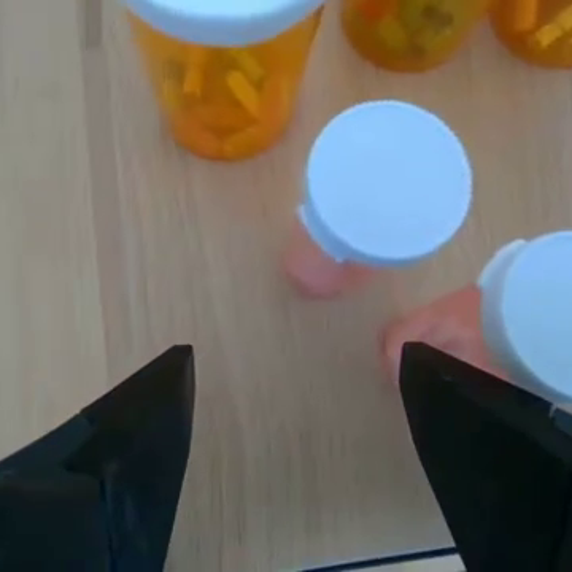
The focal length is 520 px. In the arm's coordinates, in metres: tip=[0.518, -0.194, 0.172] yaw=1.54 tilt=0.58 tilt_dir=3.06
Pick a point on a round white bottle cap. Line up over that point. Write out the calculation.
Round white bottle cap: at (210, 23)
Going straight down, the gripper lands at: (284, 377)
Error right in the picture ≈ -0.018 m
Error up in the picture ≈ 0.052 m
Picture right, in the arm's axes = (cos(yaw), sin(yaw)) = (cos(1.54), sin(1.54)) = (0.031, 1.000)
Picture up, in the arm's axes = (-sin(yaw), cos(yaw)) = (-1.000, 0.031)
Move = error right × picture right + error up × picture up = -0.018 × (0.031, 1.000) + 0.052 × (-1.000, 0.031) = (-0.053, -0.016) m
New position = tip + move = (0.518, -0.194) + (-0.053, -0.016) = (0.465, -0.210) m
Length of the move = √((-0.053)² + (-0.016)²) = 0.055 m
Already lined up (within 0.02 m)? 0.055 ≥ 0.02, so no
